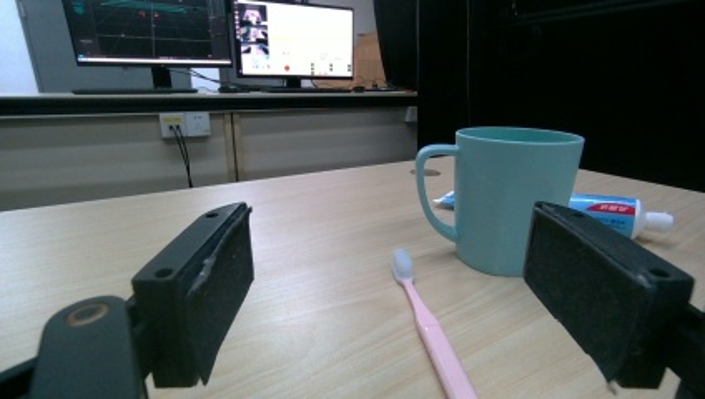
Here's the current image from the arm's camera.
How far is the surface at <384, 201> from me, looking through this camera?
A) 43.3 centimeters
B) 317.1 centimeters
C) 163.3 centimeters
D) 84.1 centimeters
A
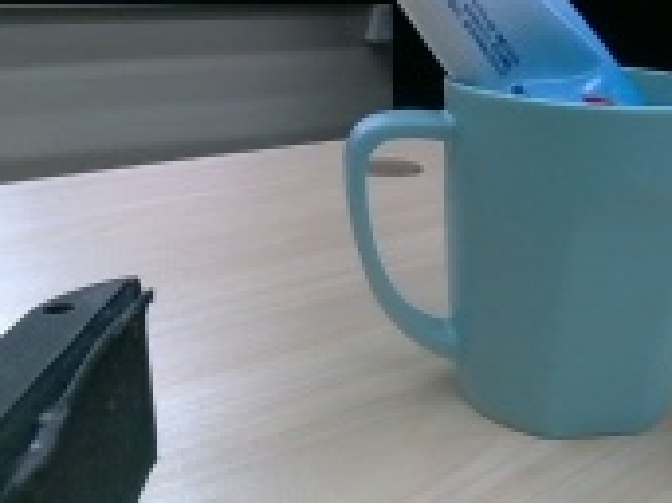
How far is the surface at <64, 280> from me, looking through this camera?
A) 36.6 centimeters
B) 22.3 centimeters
A
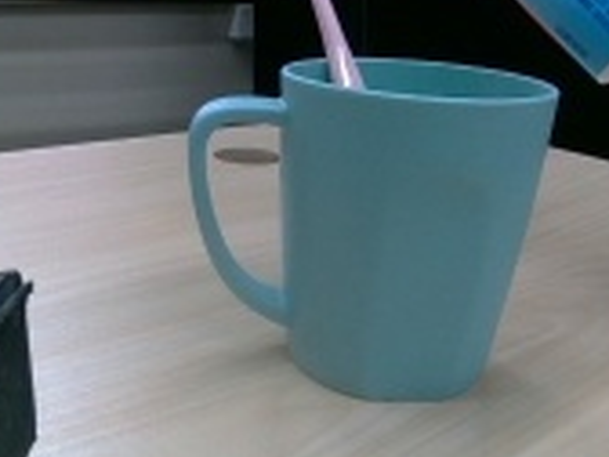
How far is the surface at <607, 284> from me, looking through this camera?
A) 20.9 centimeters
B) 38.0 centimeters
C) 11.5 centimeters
B
